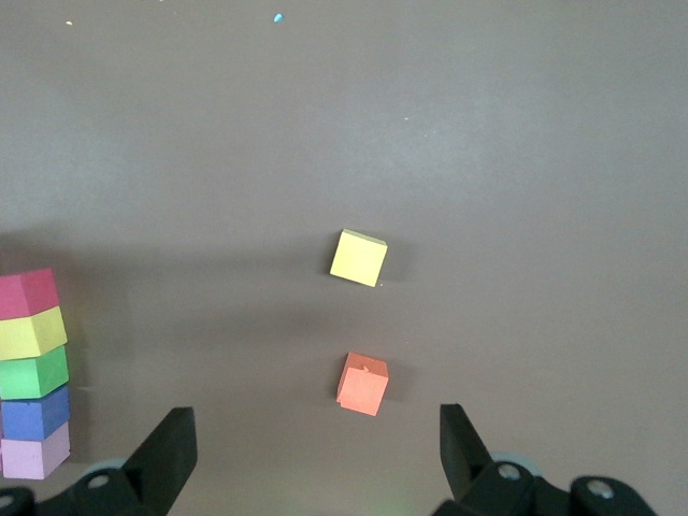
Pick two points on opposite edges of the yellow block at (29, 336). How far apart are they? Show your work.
Real size ≈ 5.7 cm
Edges: (25, 317), (35, 356)
Apparent size = √((35 - 25)² + (356 - 317)²) = 40 px
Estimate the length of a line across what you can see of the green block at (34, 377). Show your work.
Real size ≈ 5.8 cm
Edges: (29, 358), (39, 397)
Apparent size = √((39 - 29)² + (397 - 358)²) = 40 px
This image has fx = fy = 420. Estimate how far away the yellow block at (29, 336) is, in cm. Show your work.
Depth = focal length · real size / apparent size = 420 · 5.7 / 40 = 59.9 cm
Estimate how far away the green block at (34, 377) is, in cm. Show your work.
Depth = focal length · real size / apparent size = 420 · 5.8 / 40 = 60.9 cm
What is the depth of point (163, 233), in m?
0.614
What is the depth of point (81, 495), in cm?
9.9
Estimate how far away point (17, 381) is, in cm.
58.9
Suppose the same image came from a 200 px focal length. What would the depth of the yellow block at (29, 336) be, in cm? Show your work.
Depth = focal length · real size / apparent size = 200 · 5.7 / 40 = 28.5 cm
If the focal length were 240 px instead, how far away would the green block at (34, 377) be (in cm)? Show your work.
Depth = focal length · real size / apparent size = 240 · 5.8 / 40 = 34.8 cm
